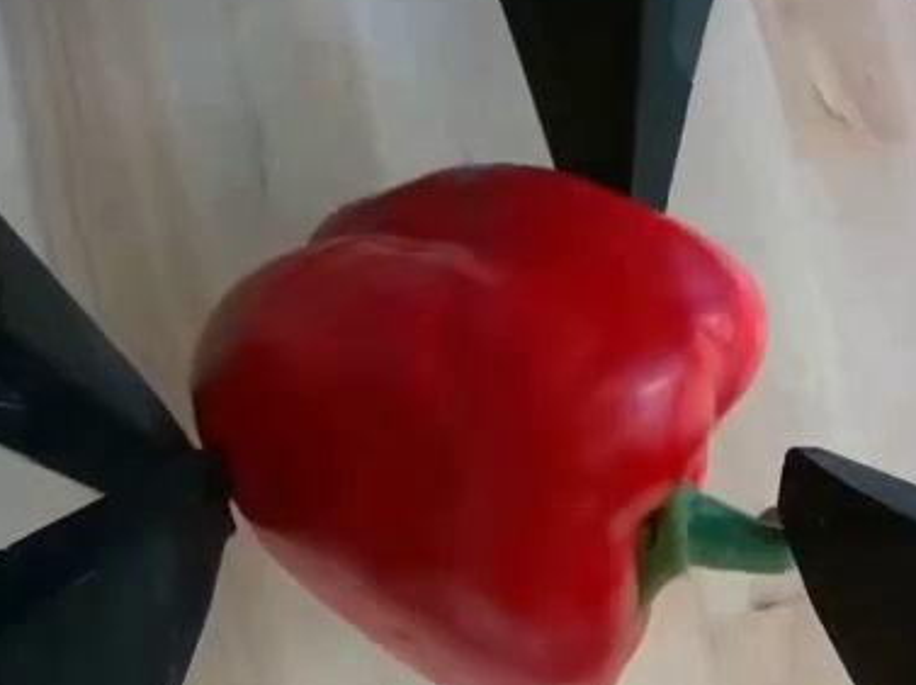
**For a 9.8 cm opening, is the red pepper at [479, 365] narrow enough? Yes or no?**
Yes.

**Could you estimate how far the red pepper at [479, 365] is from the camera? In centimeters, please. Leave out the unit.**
8.8

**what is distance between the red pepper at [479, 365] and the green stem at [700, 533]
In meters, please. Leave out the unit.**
0.036

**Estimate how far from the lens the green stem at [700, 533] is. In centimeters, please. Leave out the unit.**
9.8

